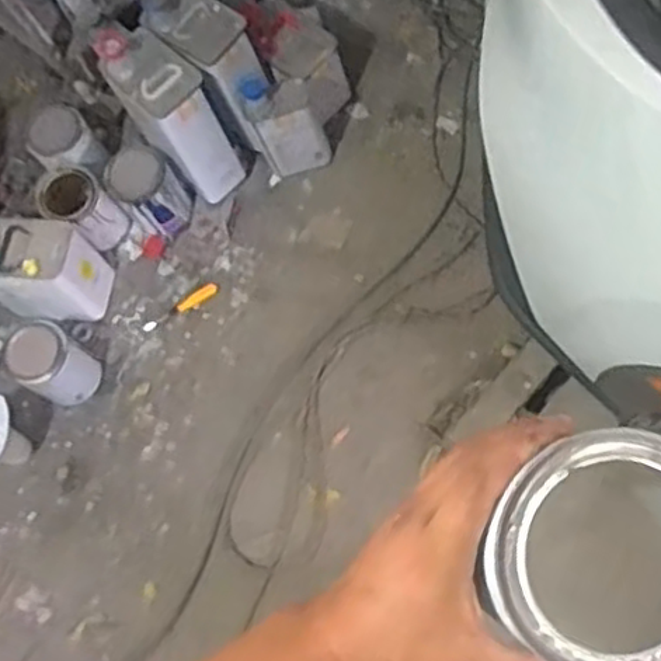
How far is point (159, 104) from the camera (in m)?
1.41
